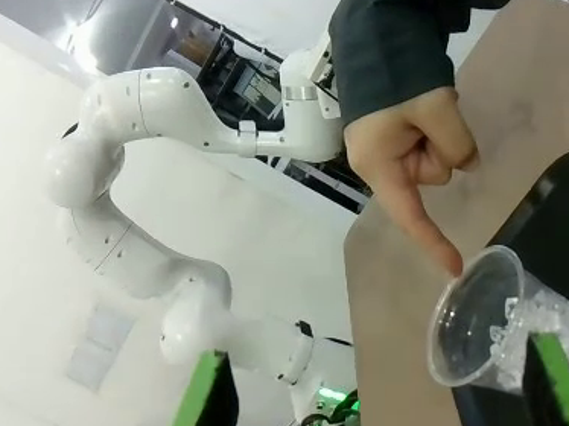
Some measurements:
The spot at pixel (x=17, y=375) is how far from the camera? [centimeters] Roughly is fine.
Around 250 cm.
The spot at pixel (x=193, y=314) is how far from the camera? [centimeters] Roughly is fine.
Around 88 cm.
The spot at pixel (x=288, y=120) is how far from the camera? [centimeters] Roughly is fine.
Around 83 cm.
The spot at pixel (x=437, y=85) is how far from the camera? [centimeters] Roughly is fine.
Around 34 cm.
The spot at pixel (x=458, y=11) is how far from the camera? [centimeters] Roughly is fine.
Around 37 cm.
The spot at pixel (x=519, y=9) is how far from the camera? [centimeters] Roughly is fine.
Around 79 cm.
